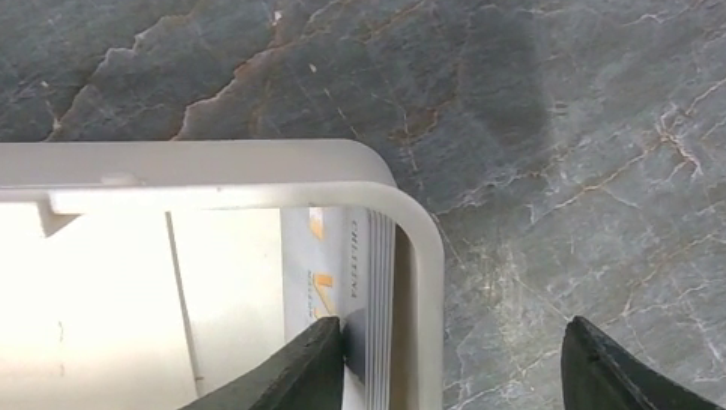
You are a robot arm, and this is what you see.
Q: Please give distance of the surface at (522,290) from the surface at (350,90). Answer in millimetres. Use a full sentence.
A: A straight line from the surface at (522,290) to the surface at (350,90) would be 77 mm long.
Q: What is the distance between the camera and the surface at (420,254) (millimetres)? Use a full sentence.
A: Measured from the camera, the surface at (420,254) is 120 mm away.
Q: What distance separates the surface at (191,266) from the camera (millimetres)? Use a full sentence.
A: Relative to the camera, the surface at (191,266) sits at a depth of 191 mm.
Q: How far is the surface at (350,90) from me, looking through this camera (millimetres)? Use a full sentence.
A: The distance from the camera to the surface at (350,90) is 174 mm.
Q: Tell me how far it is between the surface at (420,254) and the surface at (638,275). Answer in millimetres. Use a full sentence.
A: A straight line from the surface at (420,254) to the surface at (638,275) would be 100 mm long.
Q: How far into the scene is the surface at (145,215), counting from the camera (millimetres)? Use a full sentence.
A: The depth of the surface at (145,215) is 186 mm.
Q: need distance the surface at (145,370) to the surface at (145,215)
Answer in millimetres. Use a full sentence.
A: The straight-line distance between the surface at (145,370) and the surface at (145,215) is 49 mm.
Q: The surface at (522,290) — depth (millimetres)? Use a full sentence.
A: The range from the camera to the surface at (522,290) is 191 mm.
